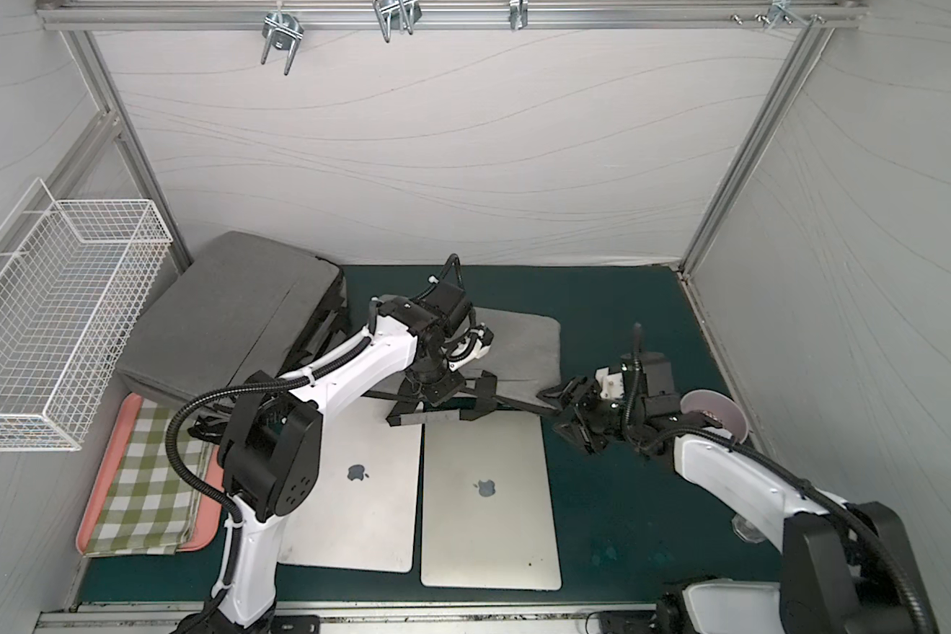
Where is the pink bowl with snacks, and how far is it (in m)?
(709, 399), 0.959 m
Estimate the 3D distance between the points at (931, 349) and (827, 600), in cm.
47.1
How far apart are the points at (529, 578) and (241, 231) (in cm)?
90.8
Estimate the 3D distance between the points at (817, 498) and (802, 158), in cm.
68.9
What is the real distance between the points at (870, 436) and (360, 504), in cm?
77.6
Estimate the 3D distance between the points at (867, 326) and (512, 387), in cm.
53.3
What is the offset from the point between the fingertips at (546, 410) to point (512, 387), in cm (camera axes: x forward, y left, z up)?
0.8, 5.6, 3.7
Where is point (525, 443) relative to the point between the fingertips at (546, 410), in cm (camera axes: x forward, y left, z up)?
5.3, 2.5, -6.9
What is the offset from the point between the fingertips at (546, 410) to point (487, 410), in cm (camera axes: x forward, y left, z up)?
2.6, 9.7, -0.6
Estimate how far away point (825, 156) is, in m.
0.875
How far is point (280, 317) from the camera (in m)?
1.031
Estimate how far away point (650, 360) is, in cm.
70.6
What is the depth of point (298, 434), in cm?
50.7
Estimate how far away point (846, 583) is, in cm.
43.2
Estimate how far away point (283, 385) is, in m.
0.540
